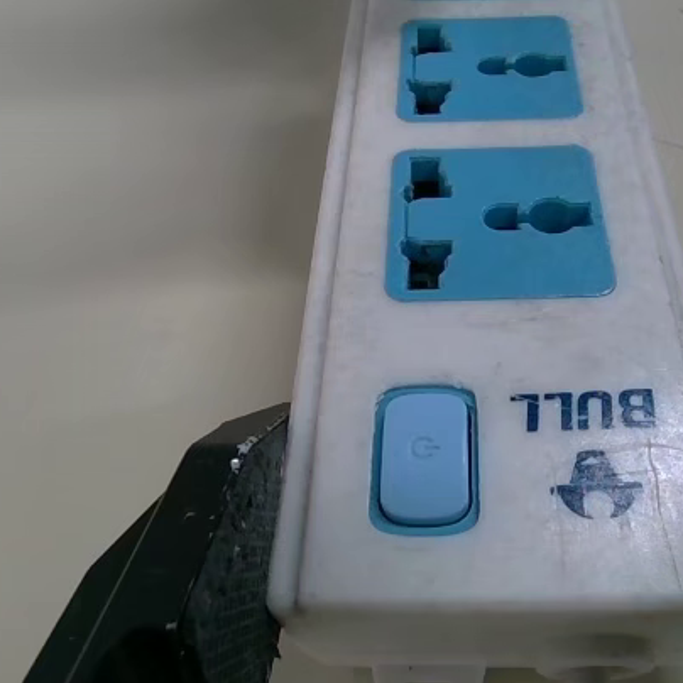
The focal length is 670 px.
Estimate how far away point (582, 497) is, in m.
0.077
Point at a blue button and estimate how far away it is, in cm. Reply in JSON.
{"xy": [425, 458], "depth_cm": 8.1}
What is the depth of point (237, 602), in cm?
6.8
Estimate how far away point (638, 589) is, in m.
0.072
